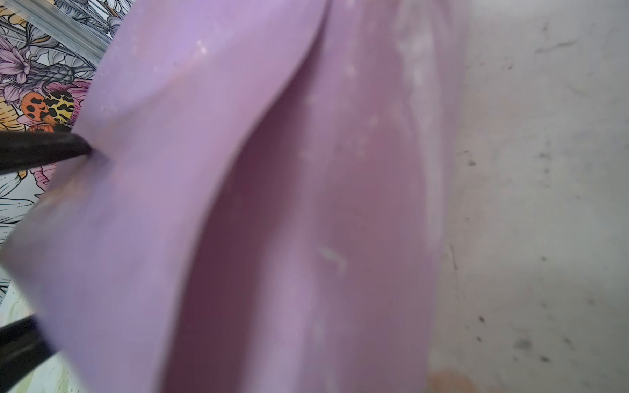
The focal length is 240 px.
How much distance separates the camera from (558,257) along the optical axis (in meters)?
0.07

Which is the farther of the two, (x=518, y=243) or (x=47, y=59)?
(x=47, y=59)

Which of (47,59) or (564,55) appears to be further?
(47,59)

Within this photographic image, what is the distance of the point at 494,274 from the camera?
0.262 ft

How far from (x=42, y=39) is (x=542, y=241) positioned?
2.716 feet

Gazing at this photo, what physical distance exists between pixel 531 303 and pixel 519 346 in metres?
0.01

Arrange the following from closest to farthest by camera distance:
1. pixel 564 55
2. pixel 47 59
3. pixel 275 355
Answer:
pixel 275 355 → pixel 564 55 → pixel 47 59

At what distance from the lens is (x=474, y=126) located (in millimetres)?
96

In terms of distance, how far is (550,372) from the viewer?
0.222ft

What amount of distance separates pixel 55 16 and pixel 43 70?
0.11m

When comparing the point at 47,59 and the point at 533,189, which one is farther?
the point at 47,59

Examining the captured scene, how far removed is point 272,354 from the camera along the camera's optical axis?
0.07 meters

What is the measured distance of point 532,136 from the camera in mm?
87

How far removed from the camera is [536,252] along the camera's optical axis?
7.7cm

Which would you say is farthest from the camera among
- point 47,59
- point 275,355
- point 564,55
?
point 47,59

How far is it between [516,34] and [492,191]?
0.205 ft

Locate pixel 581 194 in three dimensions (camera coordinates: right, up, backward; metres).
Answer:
(0.082, 0.001, -0.076)

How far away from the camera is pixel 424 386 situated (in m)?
0.08

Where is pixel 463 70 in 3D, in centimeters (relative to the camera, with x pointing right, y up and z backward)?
(6.2, 5.0, -10.4)

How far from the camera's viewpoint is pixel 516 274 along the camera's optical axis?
78mm

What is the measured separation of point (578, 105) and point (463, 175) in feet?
0.13

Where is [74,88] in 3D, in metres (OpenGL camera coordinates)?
(-0.549, 0.232, -0.517)
